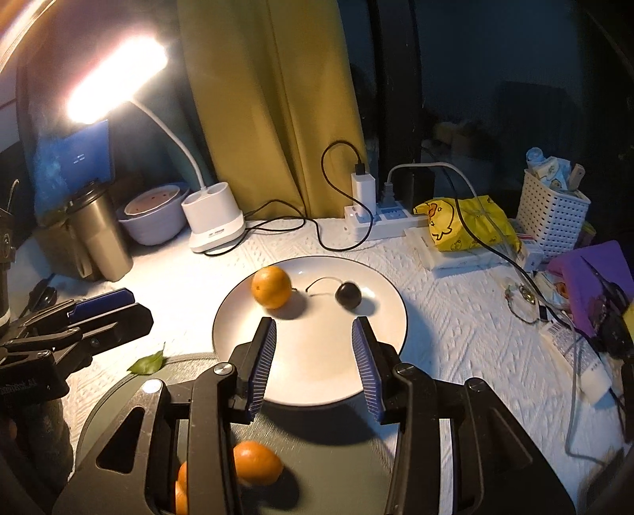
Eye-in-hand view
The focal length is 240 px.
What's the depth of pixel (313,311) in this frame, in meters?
0.248 m from the camera.
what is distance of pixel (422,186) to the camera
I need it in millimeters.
Somewhere near 316 mm.
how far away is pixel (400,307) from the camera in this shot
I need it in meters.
Somewhere near 0.210 m.
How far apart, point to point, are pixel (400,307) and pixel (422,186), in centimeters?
That's roughly 19.8 cm.
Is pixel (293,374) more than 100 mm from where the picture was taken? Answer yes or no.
yes
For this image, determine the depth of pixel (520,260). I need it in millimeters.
Pixel (520,260) sits about 250 mm away.
